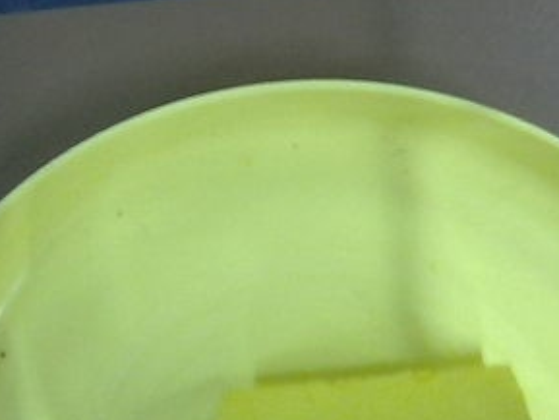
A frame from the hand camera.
Prompt: What depth does the camera see point (184,326) at? Tell me briefly.
Response: Roughly 19.1 centimeters.

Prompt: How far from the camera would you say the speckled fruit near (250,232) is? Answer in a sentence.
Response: There isn't a speckled fruit in this view.

Prompt: Estimate how far from the lens the yellow plate near (47,376) is. Answer in a sentence.
Response: Its depth is about 19.3 centimeters.

